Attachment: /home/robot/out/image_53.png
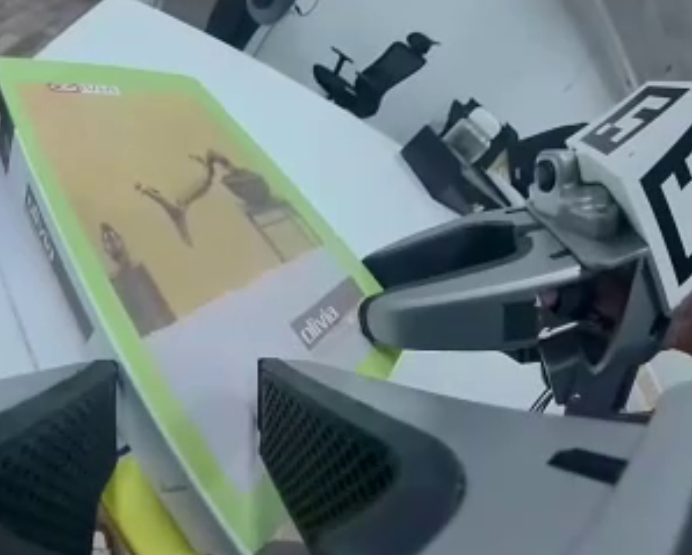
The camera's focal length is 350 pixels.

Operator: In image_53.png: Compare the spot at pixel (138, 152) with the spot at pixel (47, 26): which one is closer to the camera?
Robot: the spot at pixel (138, 152)
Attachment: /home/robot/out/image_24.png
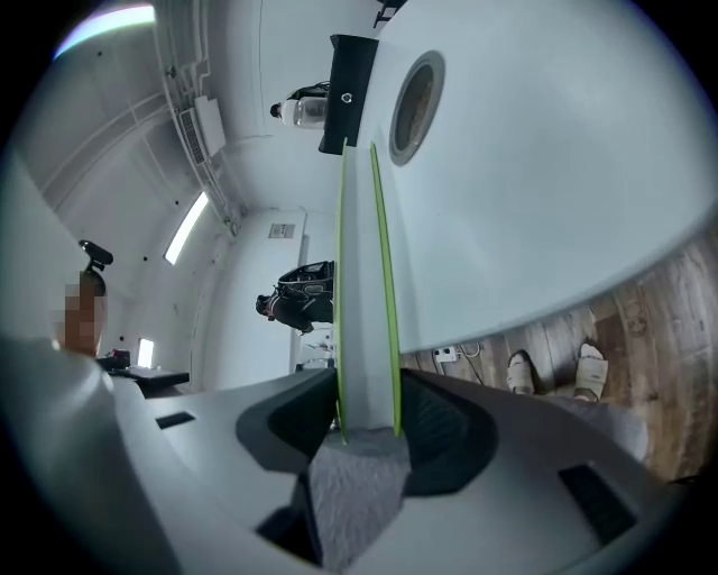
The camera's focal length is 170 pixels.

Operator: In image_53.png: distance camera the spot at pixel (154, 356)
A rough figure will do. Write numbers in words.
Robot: ten centimetres
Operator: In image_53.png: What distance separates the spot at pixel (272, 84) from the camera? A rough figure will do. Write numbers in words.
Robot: fifty-one centimetres
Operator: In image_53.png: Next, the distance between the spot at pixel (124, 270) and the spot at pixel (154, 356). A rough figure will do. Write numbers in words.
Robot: three centimetres
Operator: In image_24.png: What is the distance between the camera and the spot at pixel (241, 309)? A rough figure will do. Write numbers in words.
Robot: two hundred seventy-four centimetres
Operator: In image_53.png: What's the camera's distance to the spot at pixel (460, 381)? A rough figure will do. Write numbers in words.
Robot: thirty-seven centimetres
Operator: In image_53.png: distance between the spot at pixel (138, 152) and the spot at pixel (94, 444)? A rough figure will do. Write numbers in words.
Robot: thirteen centimetres
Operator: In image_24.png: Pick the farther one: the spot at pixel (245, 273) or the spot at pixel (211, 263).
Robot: the spot at pixel (245, 273)
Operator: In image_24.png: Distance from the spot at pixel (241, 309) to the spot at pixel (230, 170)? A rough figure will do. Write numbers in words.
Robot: two hundred ninety-three centimetres
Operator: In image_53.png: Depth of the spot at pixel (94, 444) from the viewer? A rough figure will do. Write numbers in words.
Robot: eight centimetres
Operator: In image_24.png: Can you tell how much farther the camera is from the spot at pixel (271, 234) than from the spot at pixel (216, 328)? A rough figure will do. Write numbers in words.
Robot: one hundred three centimetres
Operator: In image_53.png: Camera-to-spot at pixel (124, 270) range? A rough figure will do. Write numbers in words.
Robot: eleven centimetres
